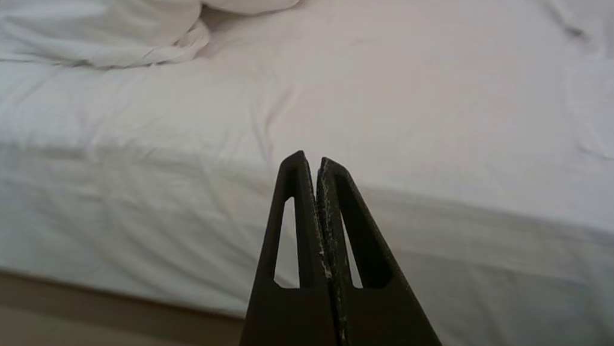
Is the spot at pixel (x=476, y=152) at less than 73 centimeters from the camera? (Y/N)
Y

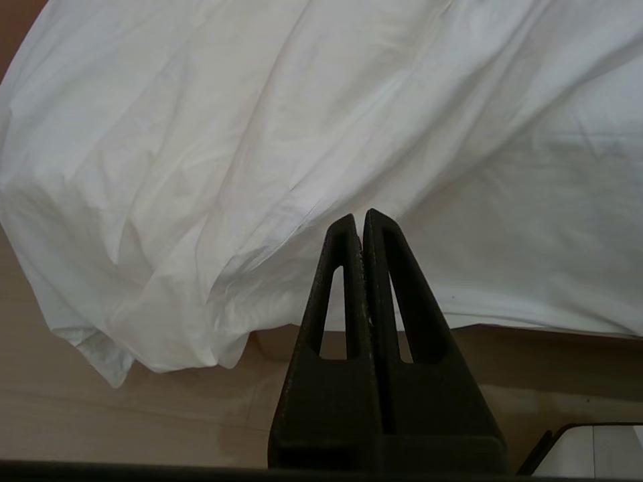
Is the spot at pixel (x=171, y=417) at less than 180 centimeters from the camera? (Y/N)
Y

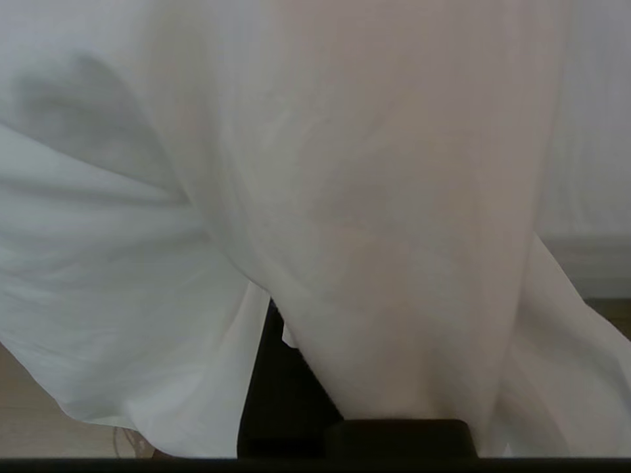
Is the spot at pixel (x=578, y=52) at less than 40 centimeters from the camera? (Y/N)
Y

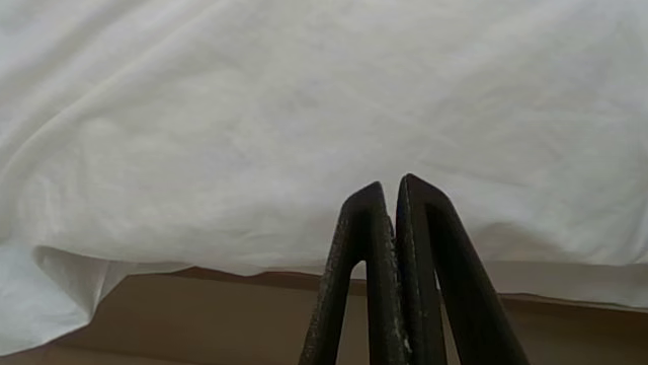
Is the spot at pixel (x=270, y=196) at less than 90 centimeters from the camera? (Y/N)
Y

